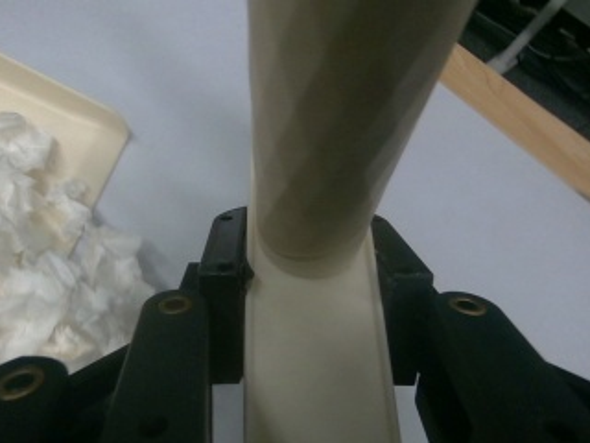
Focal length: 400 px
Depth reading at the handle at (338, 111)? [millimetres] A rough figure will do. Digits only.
50
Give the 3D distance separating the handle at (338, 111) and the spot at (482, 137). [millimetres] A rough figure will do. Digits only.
271
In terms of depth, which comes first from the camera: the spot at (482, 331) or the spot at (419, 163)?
spot at (482, 331)
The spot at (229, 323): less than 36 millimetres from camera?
no
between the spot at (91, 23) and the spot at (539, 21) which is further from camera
spot at (539, 21)
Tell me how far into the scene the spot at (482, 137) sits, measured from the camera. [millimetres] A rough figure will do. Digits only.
287
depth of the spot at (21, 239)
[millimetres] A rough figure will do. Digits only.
160
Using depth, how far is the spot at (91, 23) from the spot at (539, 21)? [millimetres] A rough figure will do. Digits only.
1579
